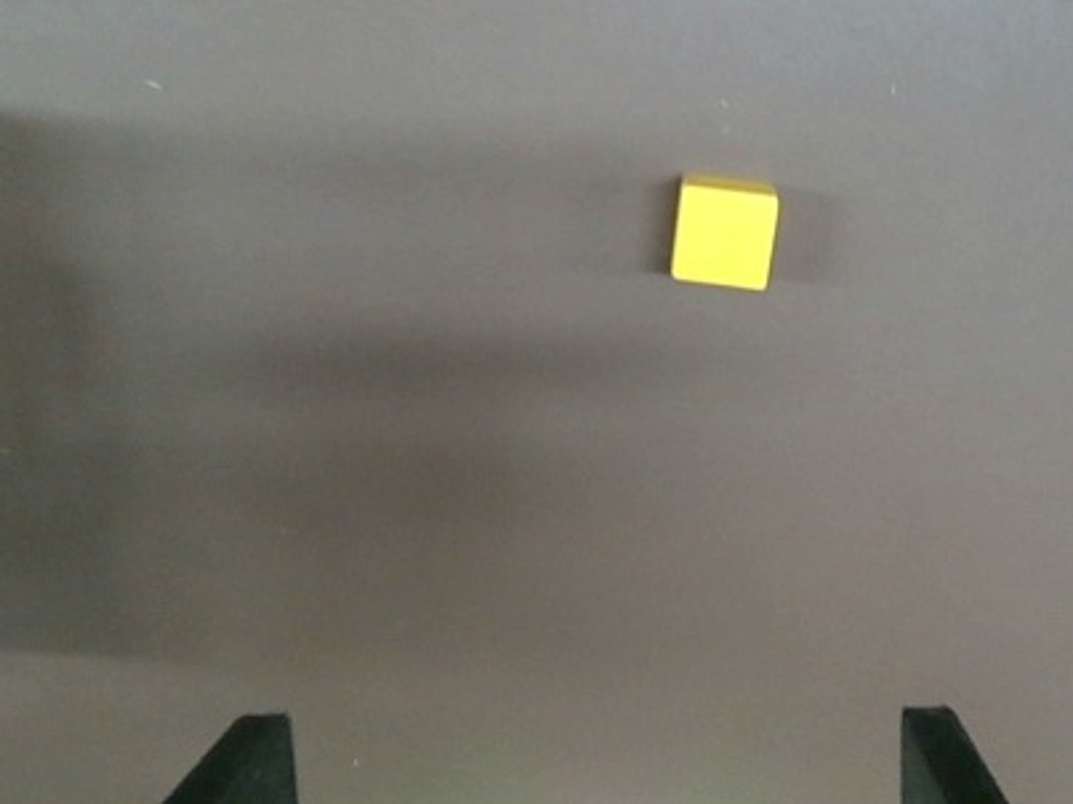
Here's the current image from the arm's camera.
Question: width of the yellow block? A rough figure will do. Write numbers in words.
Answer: Two inches

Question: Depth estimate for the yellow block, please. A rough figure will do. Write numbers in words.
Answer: Twenty-one inches

